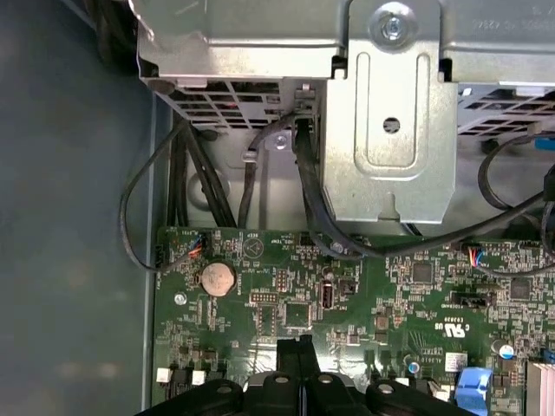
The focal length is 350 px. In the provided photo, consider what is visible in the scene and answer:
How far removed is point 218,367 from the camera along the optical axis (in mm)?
210

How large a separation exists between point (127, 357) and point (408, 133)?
7.08 inches

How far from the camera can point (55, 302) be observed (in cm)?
12.8

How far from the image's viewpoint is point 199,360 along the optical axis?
211 mm

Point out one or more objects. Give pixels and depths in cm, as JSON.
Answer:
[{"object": "green motherboard", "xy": [347, 294], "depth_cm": 20.5}, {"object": "silver metal drive cage", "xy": [381, 112], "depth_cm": 12.6}]

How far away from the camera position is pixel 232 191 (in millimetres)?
228

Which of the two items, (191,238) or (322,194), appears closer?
(322,194)

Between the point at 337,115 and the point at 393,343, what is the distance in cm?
14.8

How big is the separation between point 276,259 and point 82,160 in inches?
4.59

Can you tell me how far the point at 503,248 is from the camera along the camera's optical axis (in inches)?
8.02

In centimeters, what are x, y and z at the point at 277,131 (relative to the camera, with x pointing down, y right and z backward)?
(-4.6, 0.1, -19.9)

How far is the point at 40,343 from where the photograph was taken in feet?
0.394

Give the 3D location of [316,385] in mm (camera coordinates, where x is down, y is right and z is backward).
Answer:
(53, 12, -104)

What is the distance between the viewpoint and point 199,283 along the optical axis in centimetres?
20.3

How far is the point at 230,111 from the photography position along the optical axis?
17.9 cm

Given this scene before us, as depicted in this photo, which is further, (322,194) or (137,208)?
(137,208)

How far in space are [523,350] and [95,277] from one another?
0.240 meters

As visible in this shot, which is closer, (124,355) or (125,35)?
(125,35)
